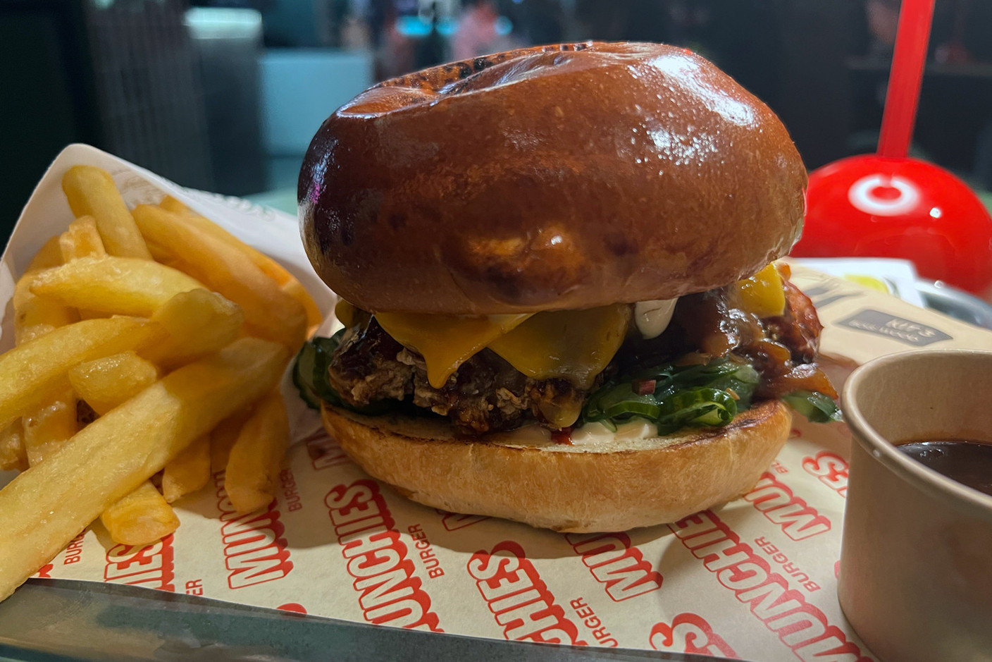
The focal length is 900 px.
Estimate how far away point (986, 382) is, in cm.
19.5
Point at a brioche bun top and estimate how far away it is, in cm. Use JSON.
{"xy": [547, 182], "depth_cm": 18.1}
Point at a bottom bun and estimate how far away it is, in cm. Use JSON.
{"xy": [566, 467], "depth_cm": 20.6}
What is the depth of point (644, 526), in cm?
21.9
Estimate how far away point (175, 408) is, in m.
0.224
